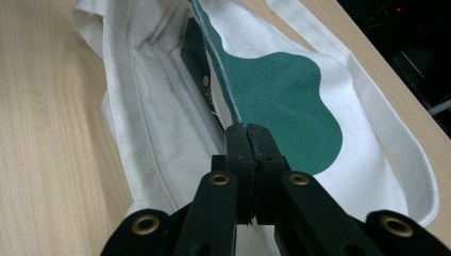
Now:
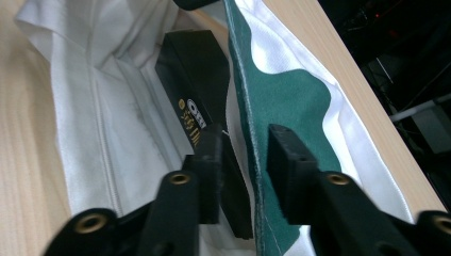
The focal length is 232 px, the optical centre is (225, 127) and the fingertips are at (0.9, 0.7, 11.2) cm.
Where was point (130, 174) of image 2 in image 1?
[165, 138]
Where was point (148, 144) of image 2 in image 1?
[180, 112]
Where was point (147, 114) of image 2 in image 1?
[177, 89]
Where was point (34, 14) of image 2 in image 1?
[89, 3]
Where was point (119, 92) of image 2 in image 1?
[155, 68]
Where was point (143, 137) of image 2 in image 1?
[175, 106]
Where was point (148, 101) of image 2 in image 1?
[177, 79]
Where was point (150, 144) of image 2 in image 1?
[182, 112]
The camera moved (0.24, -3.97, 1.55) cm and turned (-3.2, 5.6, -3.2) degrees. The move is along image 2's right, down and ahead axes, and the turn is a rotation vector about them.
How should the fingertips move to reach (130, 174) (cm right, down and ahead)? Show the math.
Match in image 1: (165, 138)
Lens distortion: small
Corrected for the turn = (165, 138) rotated by (3.2, -5.6, 3.2) degrees = (140, 121)
Parallax in y = 121 - 174 = -53 px
Pixels from centre = 121 - 127 = -6 px
Depth = (focal length * move down - pixels from centre * move ahead) / parallax = (232 * (-3.97) - (-6) * 1.55) / (-53) = (-921.04 - (-9.3)) / (-53) = -911.74 / (-53) = 17.2 cm
Right of the camera = (x - centre x) * depth / focal length = (130 - 225) * 17.2 / 232 = -7.0 cm
Down from the camera = (y - centre y) * depth / focal length = (174 - 127) * 17.2 / 232 = 3.5 cm
From the fingertips = (right, down, depth) - fingertips = (-7.0, 3.5, 17.2) - (0.9, 0.7, 11.2) = (-7.9, 2.8, 6.0) cm
If I closed now, would that point be between the fingertips? no
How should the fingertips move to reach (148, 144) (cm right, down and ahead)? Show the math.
Match in image 1: (180, 112)
Lens distortion: small
Corrected for the turn = (180, 112) rotated by (3.2, -5.6, 3.2) degrees = (157, 95)
Parallax in y = 95 - 144 = -49 px
Pixels from centre = 95 - 127 = -32 px
Depth = (focal length * move down - pixels from centre * move ahead) / parallax = (232 * (-3.97) - (-32) * 1.55) / (-49) = (-921.04 - (-49.6)) / (-49) = -871.44 / (-49) = 17.8 cm
Right of the camera = (x - centre x) * depth / focal length = (148 - 225) * 17.8 / 232 = -5.9 cm
Down from the camera = (y - centre y) * depth / focal length = (144 - 127) * 17.8 / 232 = 1.3 cm
From the fingertips = (right, down, depth) - fingertips = (-5.9, 1.3, 17.8) - (0.9, 0.7, 11.2) = (-6.8, 0.6, 6.6) cm
If I closed now, would that point be between the fingertips? no
